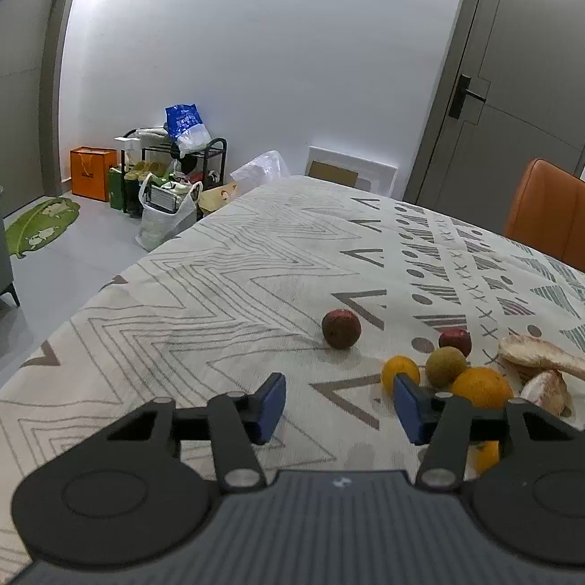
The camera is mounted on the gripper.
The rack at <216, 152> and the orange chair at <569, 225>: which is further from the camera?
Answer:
The rack.
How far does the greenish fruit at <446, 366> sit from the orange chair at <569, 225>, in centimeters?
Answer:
Approximately 77.1 centimeters.
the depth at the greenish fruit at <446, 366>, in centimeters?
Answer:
Approximately 20.4 centimeters.
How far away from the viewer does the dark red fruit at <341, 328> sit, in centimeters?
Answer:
Approximately 21.3 centimeters.
